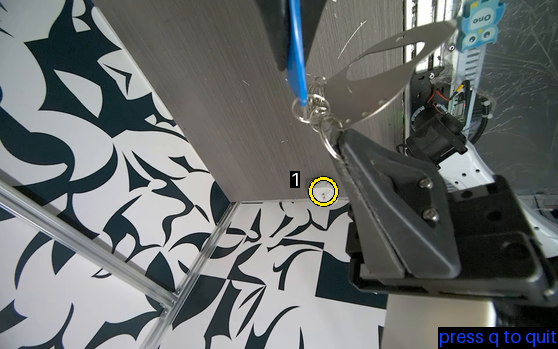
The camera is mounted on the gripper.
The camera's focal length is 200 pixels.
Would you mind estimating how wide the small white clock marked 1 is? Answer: about 9.9 cm
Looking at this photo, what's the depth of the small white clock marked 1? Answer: about 64.4 cm
